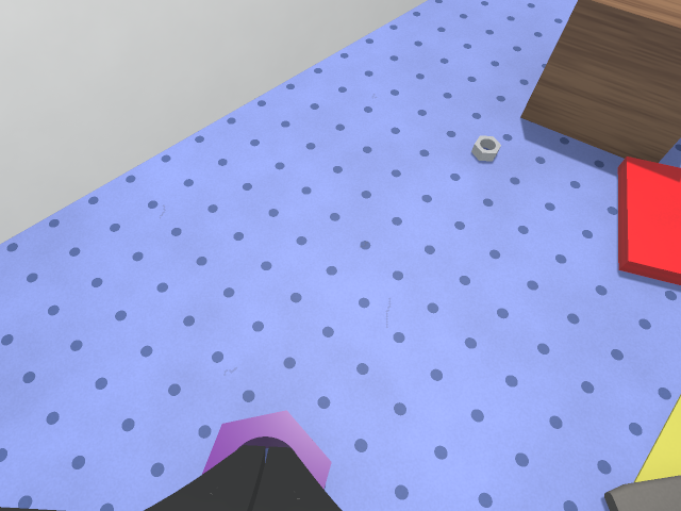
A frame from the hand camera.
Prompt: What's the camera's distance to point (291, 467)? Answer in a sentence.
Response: Point (291, 467) is at a depth of 12.0cm.

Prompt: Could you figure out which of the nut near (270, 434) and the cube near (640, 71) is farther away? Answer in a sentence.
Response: Of the nut near (270, 434) and the cube near (640, 71), the more distant from the viewpoint is the cube.

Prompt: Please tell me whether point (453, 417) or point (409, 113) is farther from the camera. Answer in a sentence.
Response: Ranking point (453, 417) and point (409, 113) by depth, the farther comes out as point (409, 113).

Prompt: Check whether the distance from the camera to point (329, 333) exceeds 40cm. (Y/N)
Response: N

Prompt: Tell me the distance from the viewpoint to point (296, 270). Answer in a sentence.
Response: Seen from the camera, point (296, 270) lies at a depth of 18.8cm.

